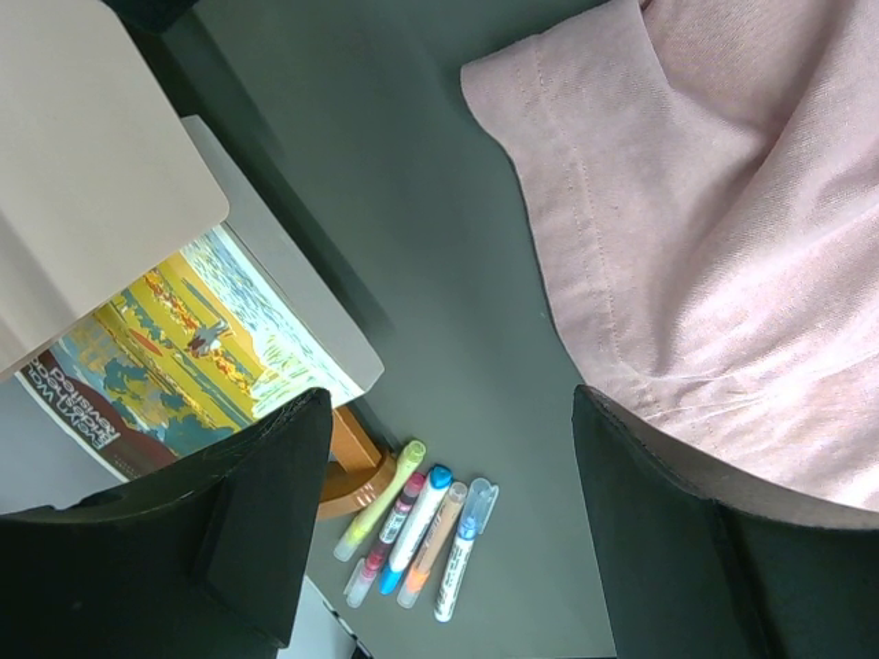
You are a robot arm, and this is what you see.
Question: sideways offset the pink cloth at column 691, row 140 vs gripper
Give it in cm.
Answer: right: 7.5

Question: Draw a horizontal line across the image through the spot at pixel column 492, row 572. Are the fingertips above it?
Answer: yes

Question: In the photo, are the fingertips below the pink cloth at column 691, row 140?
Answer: yes

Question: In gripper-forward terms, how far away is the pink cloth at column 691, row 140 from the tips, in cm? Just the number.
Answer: 7.2

